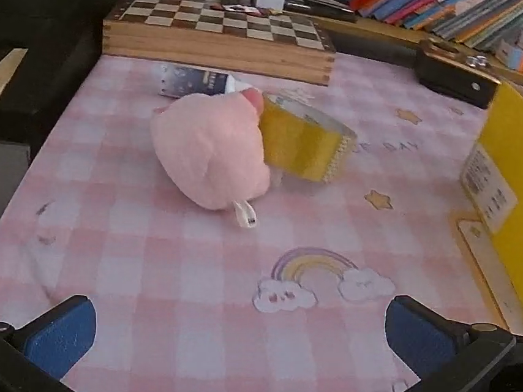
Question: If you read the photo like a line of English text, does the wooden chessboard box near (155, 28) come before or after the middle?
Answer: before

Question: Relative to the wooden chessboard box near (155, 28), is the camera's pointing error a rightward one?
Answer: yes

